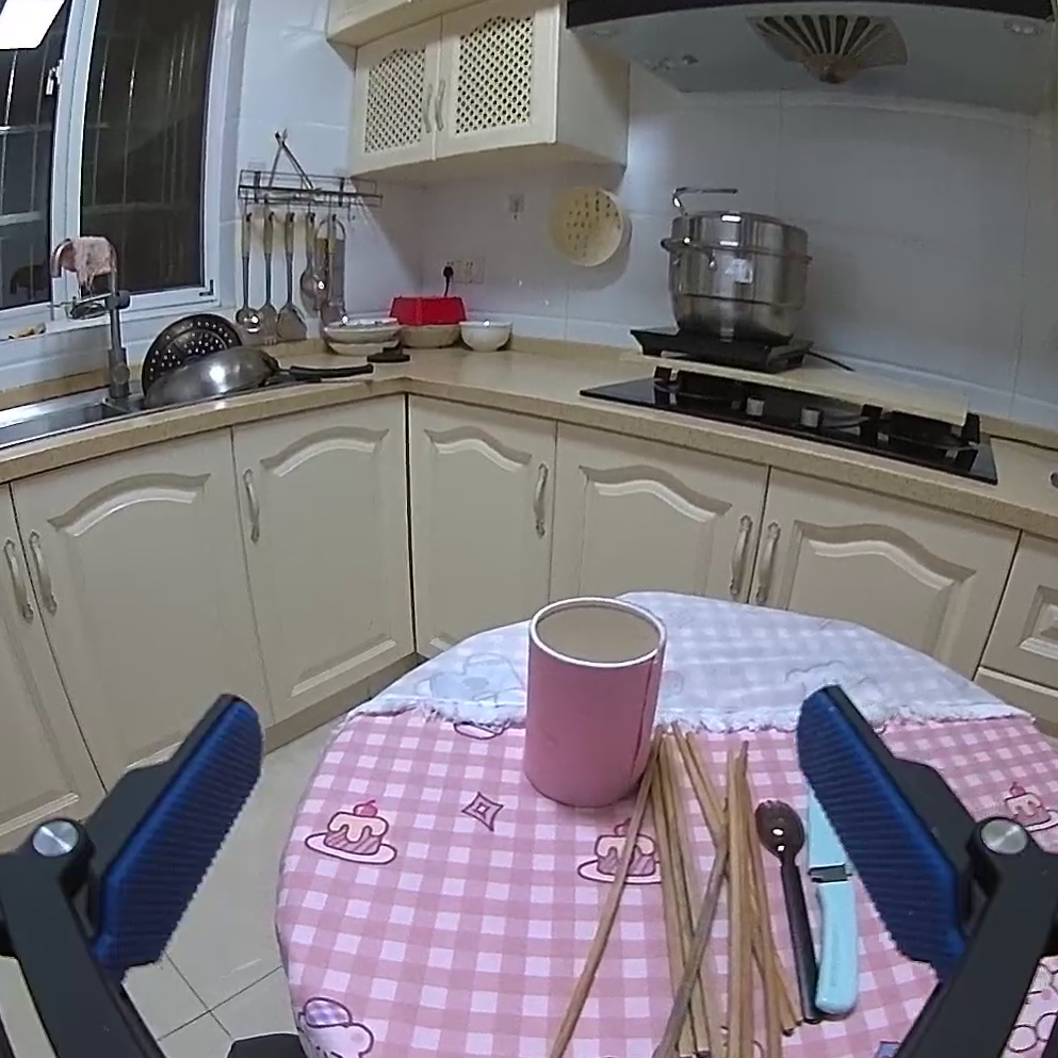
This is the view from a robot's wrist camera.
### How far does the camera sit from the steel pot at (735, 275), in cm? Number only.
110.6

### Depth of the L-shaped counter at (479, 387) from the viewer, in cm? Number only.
128.1

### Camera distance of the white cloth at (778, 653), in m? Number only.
0.542

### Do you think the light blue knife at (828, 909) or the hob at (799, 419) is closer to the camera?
light blue knife

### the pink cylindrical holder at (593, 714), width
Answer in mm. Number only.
76

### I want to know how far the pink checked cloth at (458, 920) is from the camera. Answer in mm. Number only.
293

